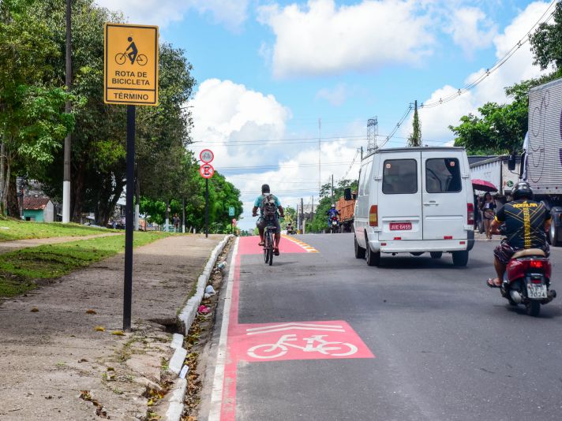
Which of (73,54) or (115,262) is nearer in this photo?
(115,262)

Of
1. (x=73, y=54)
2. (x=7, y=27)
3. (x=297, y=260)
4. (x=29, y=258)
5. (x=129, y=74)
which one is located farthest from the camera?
(x=73, y=54)

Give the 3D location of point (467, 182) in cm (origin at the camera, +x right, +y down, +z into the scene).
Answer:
(384, -58, 1468)

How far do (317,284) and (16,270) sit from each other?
532 centimetres

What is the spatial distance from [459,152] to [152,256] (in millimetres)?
7747

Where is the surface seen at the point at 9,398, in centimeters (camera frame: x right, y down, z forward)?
(-188, 131, 494)

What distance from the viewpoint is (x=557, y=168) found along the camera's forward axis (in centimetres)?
2105

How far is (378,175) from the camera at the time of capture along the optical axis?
48.3 feet

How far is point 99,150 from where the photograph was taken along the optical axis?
35.6 m

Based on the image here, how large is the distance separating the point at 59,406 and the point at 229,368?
6.85ft

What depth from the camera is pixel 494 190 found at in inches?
1173

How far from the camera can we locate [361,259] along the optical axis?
1726 centimetres

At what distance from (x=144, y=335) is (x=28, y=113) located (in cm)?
2131

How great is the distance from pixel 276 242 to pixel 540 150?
10.4 metres

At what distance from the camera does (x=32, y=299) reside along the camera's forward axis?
978 cm

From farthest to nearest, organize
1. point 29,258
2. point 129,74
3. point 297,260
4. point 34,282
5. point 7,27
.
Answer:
point 7,27
point 297,260
point 29,258
point 34,282
point 129,74

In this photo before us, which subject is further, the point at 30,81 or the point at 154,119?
the point at 154,119

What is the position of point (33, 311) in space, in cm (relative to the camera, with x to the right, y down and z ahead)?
(-304, 124, 874)

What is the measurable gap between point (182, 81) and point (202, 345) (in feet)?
112

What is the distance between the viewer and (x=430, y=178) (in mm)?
14748

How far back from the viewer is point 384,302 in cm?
1033

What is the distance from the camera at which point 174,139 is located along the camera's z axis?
41535 millimetres

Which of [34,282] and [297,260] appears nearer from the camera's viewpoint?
[34,282]
